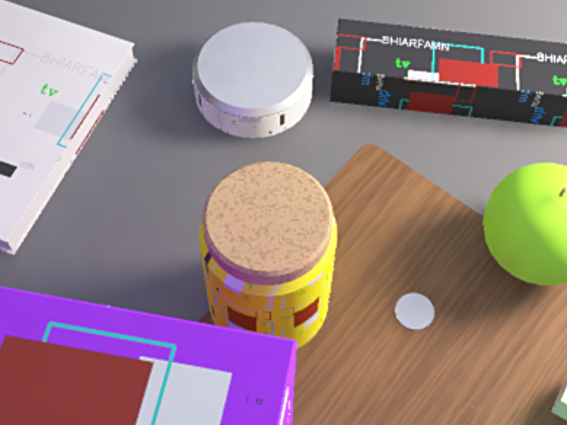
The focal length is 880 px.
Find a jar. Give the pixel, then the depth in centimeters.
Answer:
(268,251), 45.8 centimeters

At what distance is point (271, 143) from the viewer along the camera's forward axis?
0.629 metres

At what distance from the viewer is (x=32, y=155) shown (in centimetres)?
60.0

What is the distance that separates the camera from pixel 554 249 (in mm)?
522

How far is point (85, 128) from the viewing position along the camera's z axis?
624mm

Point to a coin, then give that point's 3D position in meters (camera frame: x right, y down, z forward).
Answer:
(414,312), at (0.084, 0.064, 0.565)

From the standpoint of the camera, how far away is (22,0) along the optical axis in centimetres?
69.1

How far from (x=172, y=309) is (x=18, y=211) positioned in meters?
0.118

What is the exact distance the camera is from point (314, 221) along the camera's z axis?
0.466m

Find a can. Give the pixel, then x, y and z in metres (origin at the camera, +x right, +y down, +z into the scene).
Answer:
[252,79], at (-0.021, -0.093, 0.613)

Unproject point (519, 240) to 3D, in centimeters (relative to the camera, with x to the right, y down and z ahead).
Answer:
(14.3, 1.7, 52.9)

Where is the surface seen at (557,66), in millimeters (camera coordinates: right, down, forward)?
(196, -105, 618)

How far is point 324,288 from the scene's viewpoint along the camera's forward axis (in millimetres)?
502

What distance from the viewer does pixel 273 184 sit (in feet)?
1.565
